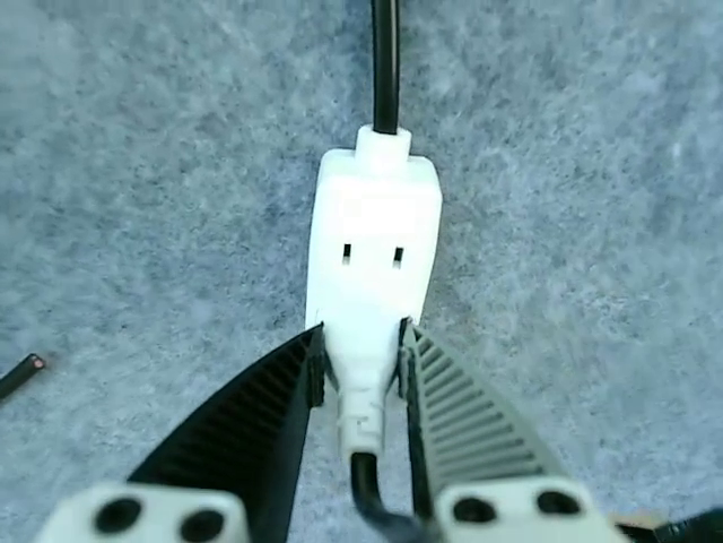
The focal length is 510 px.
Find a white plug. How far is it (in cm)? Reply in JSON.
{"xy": [377, 206], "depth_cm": 10.1}
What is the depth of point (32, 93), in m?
0.094
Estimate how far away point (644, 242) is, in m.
0.129
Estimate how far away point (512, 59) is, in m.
0.098
